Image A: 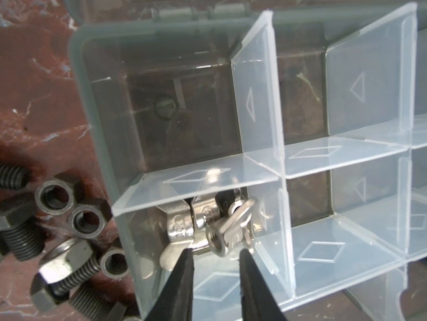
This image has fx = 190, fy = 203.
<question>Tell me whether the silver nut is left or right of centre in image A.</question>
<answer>left</answer>
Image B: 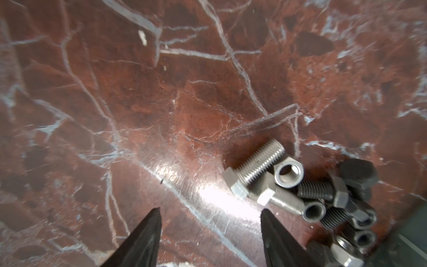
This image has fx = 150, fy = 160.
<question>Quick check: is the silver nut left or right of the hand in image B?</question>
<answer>right</answer>
